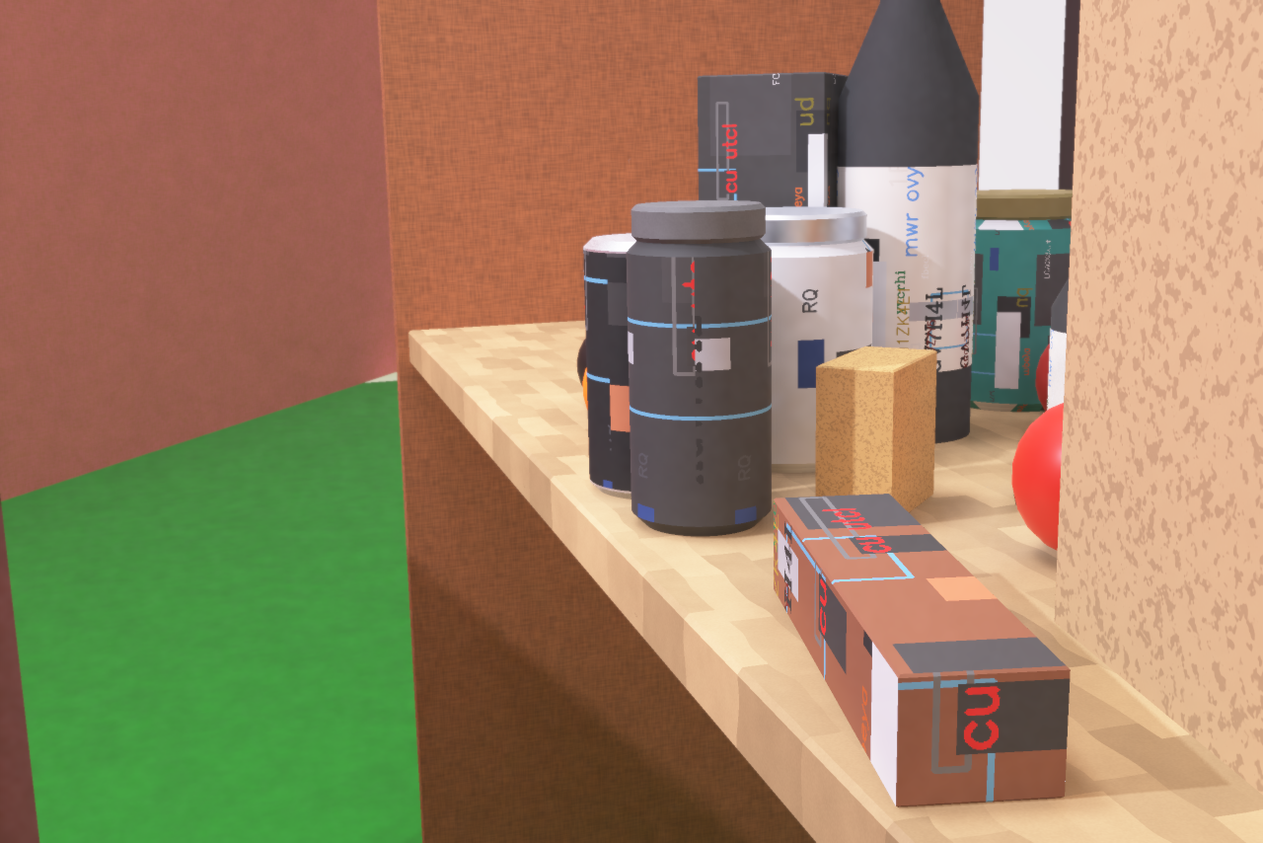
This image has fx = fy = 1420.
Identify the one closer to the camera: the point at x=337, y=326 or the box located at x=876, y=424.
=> box located at x=876, y=424
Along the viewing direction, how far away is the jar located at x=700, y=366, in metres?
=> 0.591
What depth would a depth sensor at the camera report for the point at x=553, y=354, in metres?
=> 1.116
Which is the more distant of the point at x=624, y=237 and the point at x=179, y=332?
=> point at x=179, y=332
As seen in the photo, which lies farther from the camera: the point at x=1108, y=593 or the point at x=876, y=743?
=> point at x=1108, y=593
